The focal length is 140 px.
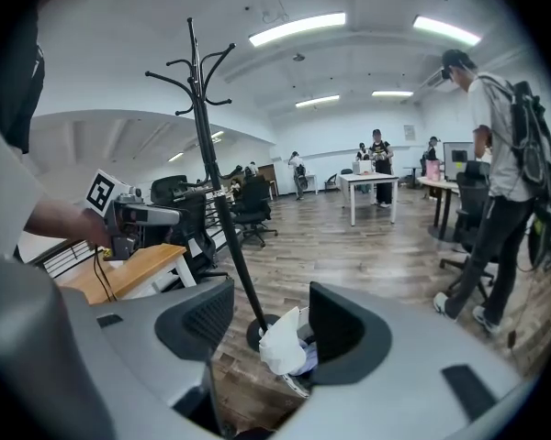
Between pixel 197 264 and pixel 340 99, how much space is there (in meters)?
5.579

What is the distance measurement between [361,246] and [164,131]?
604.6 cm

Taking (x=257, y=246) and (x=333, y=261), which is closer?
(x=333, y=261)

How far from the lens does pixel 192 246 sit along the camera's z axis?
105.5 cm

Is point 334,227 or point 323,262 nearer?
point 323,262

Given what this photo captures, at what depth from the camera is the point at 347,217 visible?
2470mm

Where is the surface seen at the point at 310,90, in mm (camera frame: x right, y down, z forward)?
(1037, -3704, 3016)

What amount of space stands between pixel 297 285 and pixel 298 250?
608mm

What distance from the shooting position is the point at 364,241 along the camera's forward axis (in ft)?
5.396

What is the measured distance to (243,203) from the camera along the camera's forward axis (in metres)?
2.453

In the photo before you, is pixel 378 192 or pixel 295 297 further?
pixel 378 192

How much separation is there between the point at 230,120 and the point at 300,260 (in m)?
3.041

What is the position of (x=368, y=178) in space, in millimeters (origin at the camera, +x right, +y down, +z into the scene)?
(1427, -631, 1851)

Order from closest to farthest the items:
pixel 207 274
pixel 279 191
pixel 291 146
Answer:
pixel 207 274, pixel 291 146, pixel 279 191

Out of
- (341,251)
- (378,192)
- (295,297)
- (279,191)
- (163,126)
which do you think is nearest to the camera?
(295,297)

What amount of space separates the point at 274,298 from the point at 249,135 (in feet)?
11.874

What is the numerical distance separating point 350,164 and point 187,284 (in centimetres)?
541.8

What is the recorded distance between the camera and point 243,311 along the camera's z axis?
1.029 m

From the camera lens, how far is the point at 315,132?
431.1 centimetres

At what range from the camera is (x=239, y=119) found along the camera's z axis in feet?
9.041

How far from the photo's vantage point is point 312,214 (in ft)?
9.723

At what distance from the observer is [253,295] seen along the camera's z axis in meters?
0.681

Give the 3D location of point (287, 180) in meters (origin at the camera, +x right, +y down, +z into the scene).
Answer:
(0.495, -1.581, 5.348)
